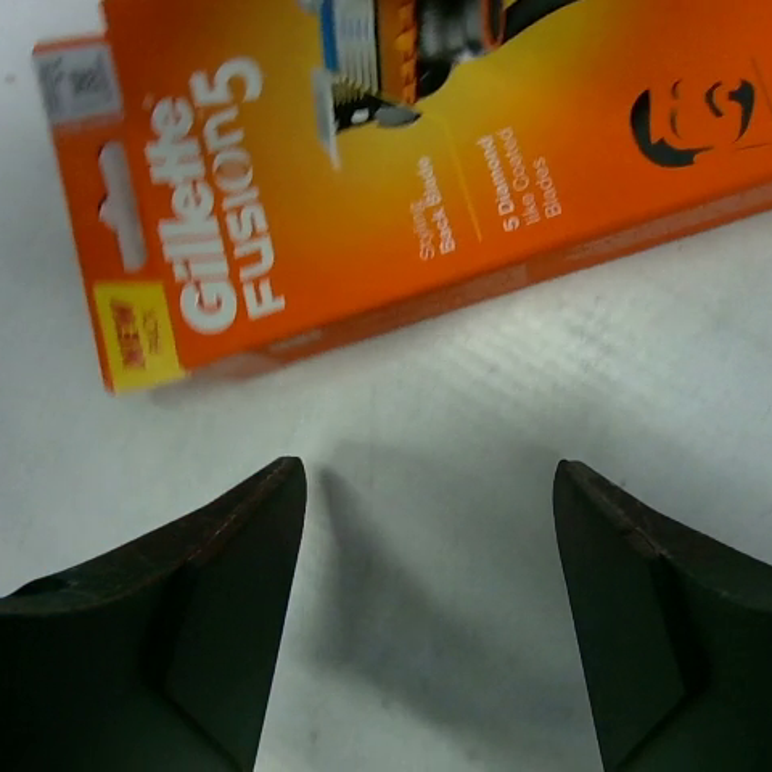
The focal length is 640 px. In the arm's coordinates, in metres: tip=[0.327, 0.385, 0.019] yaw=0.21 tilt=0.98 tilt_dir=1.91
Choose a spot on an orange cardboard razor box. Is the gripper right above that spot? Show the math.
Orange cardboard razor box: at (338, 172)
Going straight down, the gripper lands at: (426, 462)
Offset right in the picture ≈ -0.016 m
Offset up in the picture ≈ 0.066 m
Picture right, in the arm's axes = (cos(yaw), sin(yaw)) = (cos(0.21), sin(0.21)) = (0.978, 0.208)
Picture up, in the arm's axes = (-sin(yaw), cos(yaw)) = (-0.208, 0.978)
Move = offset right * picture right + offset up * picture up = -0.016 * (0.978, 0.208) + 0.066 * (-0.208, 0.978) = (-0.029, 0.061) m
Target = tip + move = (0.327, 0.385) + (-0.029, 0.061) = (0.298, 0.446) m
Distance to move = sqrt((-0.029)^2 + 0.061^2) = 0.068 m
Lined up (within 0.02 m)? 0.068 >= 0.02, so no
